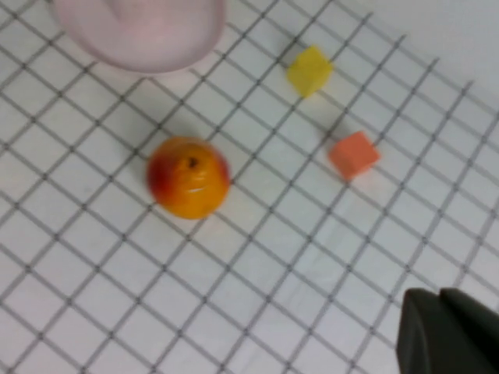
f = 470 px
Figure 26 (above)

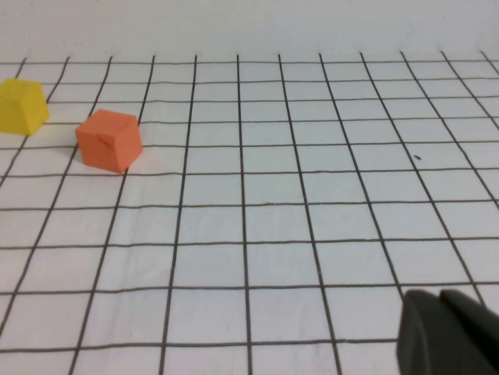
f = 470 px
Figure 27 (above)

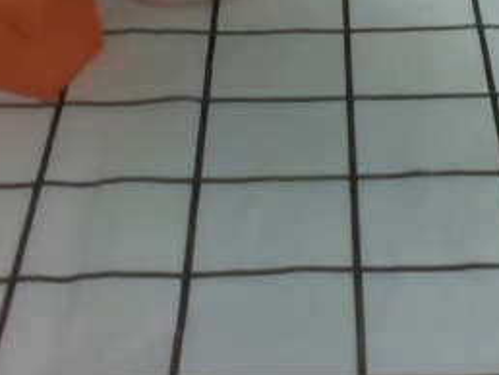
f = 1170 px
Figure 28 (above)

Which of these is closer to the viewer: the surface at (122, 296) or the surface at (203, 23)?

the surface at (122, 296)

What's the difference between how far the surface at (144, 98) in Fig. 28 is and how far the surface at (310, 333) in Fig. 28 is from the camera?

about 6.2 cm

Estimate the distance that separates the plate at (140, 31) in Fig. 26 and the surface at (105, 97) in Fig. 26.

about 8.4 cm

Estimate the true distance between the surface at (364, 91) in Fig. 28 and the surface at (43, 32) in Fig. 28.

about 9.1 cm

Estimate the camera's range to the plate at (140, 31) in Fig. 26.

about 49.8 cm

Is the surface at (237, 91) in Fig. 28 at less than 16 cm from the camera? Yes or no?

no

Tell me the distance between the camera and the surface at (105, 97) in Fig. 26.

about 47.6 cm

